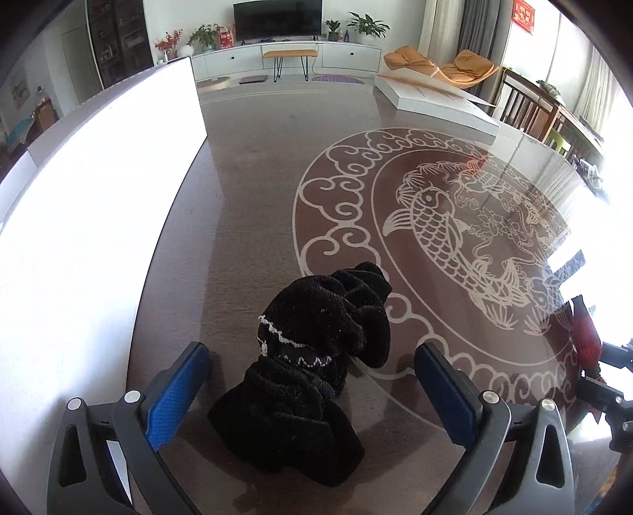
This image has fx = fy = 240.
(1) What distance separates the surface at (x=107, y=310) from the camera?
Solution: ~9.1 cm
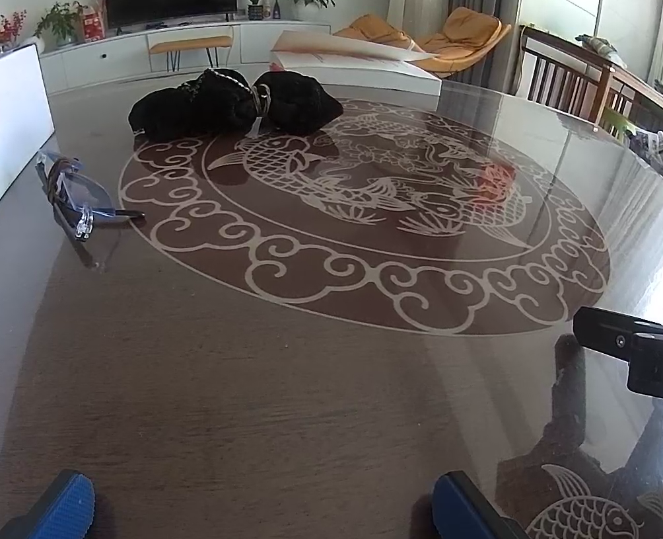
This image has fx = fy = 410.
(2) What distance separates the surface at (x=238, y=225) from the camera?
Solution: ~21.1 cm
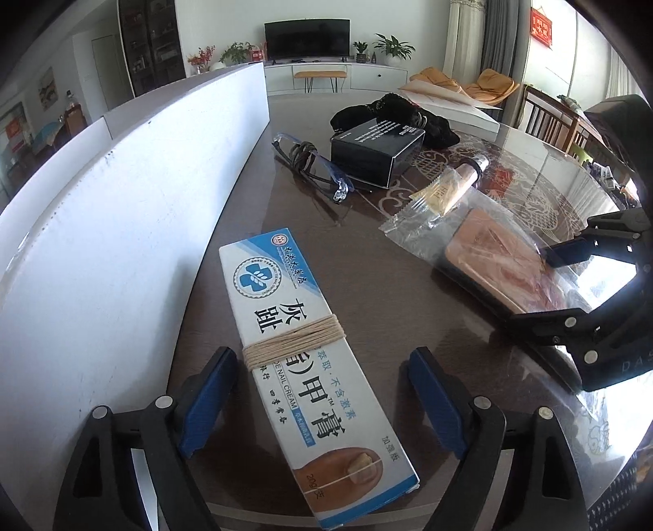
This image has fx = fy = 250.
(3) What distance separates the surface at (x=228, y=188) from the camera?
Solution: ~19.9 cm
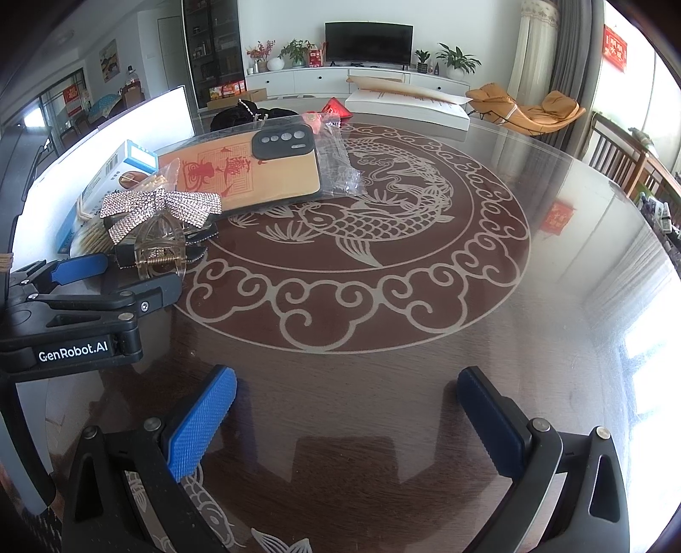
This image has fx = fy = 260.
(4) What distance separates the surface at (x=568, y=316) from the camera?
Solution: ~13.3 cm
